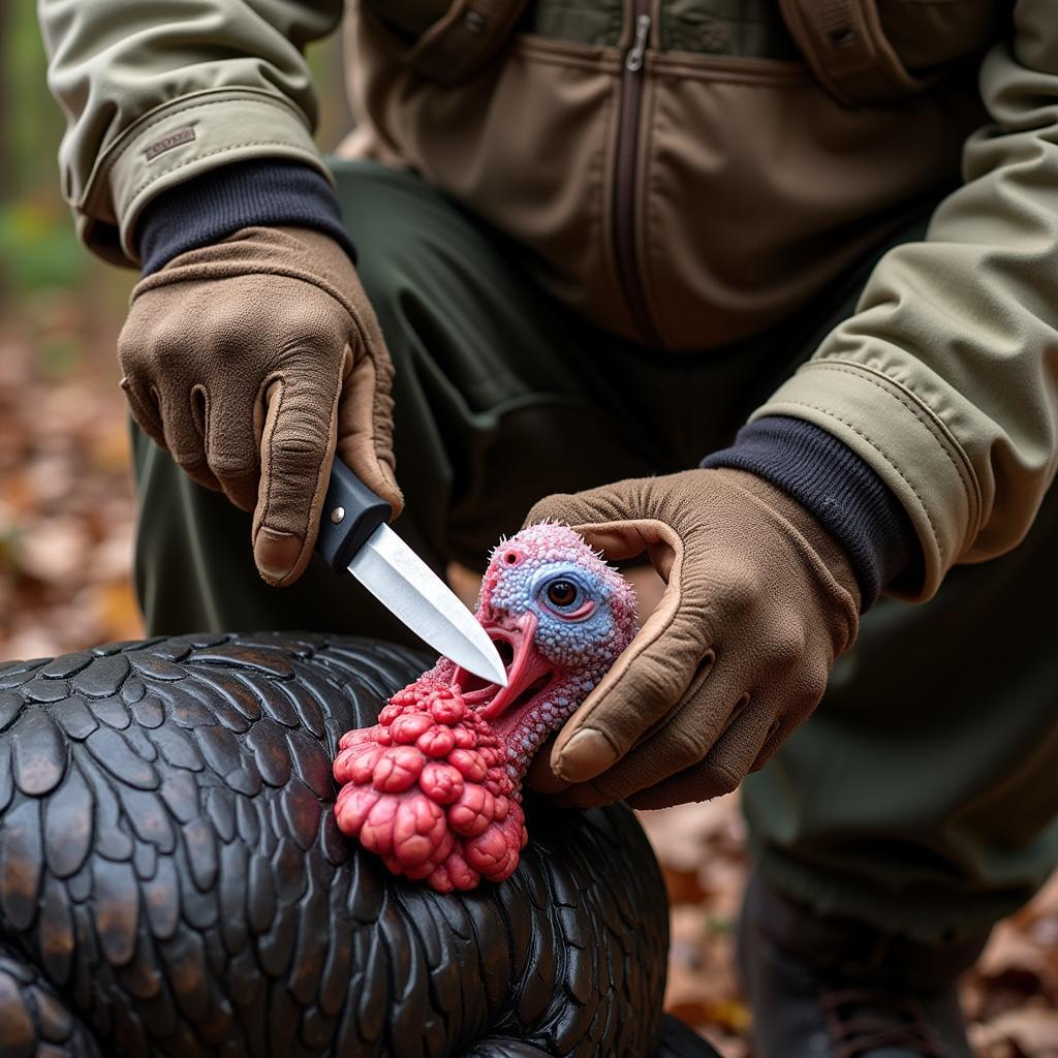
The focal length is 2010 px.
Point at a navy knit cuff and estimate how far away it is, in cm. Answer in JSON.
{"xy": [238, 209], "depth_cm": 104.4}
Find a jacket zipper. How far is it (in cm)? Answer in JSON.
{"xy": [629, 175], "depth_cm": 116.3}
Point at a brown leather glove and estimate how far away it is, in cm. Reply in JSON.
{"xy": [265, 380], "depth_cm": 97.7}
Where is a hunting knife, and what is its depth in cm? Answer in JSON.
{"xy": [399, 574], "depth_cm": 94.2}
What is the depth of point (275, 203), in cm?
104.8
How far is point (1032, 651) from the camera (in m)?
1.224
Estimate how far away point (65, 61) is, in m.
1.115
